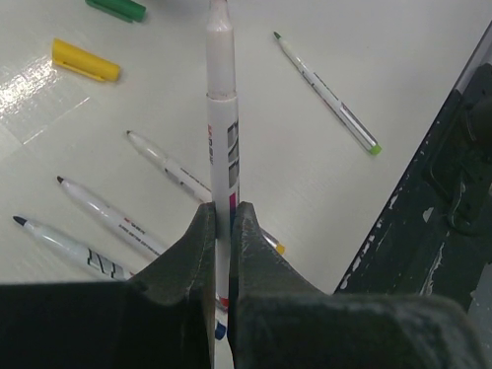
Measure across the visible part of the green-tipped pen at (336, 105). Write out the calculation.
Physical size ≈ 13.3 cm
Edges: (275, 37), (378, 153)
Size in pixels = √((378 - 275)² + (153 - 37)²) = 155 px
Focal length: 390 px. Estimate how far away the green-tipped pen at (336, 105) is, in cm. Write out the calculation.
Depth = focal length · physical size / size in pixels = 390 · 13.3 / 155 = 33.5 cm
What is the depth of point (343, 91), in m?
0.34
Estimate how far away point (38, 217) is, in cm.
20.9
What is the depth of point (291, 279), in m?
0.08
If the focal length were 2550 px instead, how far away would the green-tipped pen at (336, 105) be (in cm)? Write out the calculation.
Depth = focal length · physical size / size in pixels = 2550 · 13.3 / 155 = 218.8 cm
